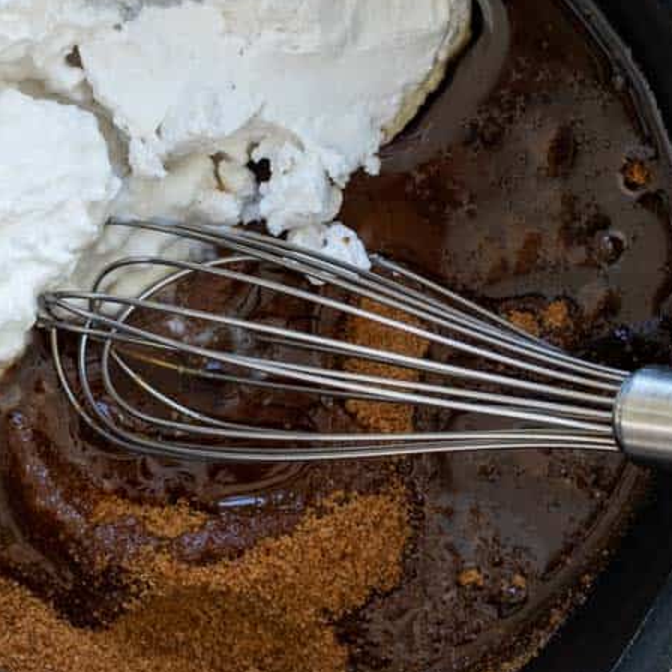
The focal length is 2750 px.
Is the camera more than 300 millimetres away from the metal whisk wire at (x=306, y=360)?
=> yes
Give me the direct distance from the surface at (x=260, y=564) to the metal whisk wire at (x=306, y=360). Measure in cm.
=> 4.1 centimetres
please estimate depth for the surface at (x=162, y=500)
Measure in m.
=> 0.530 metres
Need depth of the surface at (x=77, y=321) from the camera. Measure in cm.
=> 51.3 centimetres
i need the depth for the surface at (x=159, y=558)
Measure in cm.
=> 52.3 centimetres
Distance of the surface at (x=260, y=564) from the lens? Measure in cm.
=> 52.2 centimetres
